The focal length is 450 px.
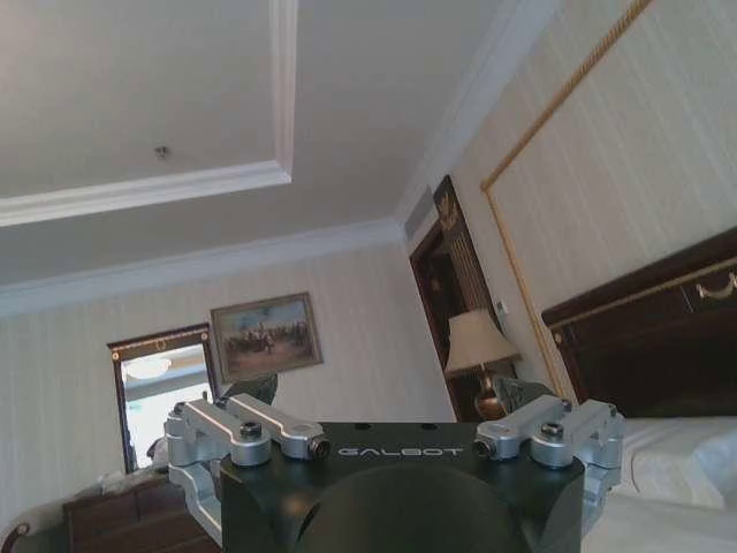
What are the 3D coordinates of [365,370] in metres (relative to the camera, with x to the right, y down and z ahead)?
(0.025, 0.750, 3.732)

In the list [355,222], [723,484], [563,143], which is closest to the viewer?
[723,484]

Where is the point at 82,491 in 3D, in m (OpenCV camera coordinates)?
(-1.811, 1.370, 2.885)

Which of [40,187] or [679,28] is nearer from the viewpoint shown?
[679,28]

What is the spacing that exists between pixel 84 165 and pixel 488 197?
90.06 inches

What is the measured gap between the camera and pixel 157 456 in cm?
303.2

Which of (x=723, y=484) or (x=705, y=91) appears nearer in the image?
(x=723, y=484)

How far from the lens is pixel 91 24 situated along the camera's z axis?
68.33 inches

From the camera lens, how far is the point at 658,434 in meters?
1.36

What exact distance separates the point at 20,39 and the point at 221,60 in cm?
75.8

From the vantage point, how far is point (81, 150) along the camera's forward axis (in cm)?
239.1

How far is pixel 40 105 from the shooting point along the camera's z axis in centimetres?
204.0

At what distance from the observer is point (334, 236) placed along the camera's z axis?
13.271 feet

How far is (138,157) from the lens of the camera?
2.57 m

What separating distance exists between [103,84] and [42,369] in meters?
2.37

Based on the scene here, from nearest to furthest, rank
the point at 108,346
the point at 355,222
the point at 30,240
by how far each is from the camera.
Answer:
the point at 30,240, the point at 108,346, the point at 355,222

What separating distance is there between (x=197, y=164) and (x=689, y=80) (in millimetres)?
2475

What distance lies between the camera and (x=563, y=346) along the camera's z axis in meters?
2.06

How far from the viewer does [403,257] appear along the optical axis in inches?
161.36

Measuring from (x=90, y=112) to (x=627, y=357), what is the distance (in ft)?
8.60

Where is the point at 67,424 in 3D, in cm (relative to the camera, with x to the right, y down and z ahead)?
(-214.8, 105.5, 324.9)

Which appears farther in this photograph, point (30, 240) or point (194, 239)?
point (194, 239)

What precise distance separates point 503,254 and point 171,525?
259.6cm
